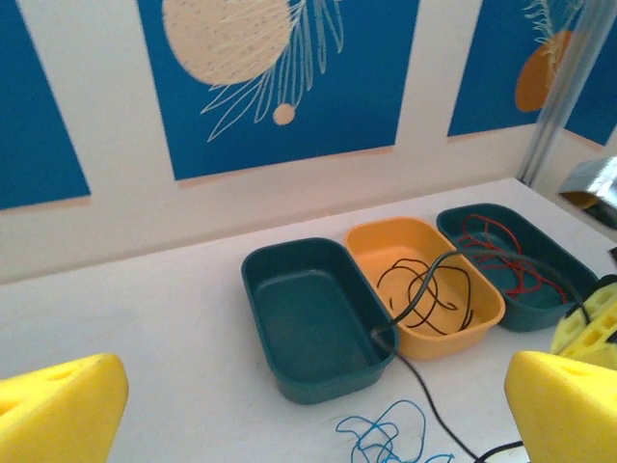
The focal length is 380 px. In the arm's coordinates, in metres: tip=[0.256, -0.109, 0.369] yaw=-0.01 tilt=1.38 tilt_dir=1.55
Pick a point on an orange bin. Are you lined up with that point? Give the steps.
Orange bin: at (439, 345)
Spot straight below the gripper: below the image
Offset right in the image ≈ 0.168 m
Offset up in the image ≈ 0.241 m
Image right, in the arm's axes = (cos(yaw), sin(yaw)) = (cos(-0.01), sin(-0.01)) = (1.000, -0.010)
Image up, in the arm's axes = (-sin(yaw), cos(yaw)) = (0.010, 1.000)
Move = offset right × image right + offset up × image up = 0.168 × (1.000, -0.010) + 0.241 × (0.010, 1.000) = (0.170, 0.239) m
Goal = tip + move = (0.256, -0.109) + (0.170, 0.239) = (0.426, 0.130) m
Length of the move = √(0.170² + 0.239²) = 0.293 m
Lined up (within 0.02 m)? 0.293 ≥ 0.02, so no
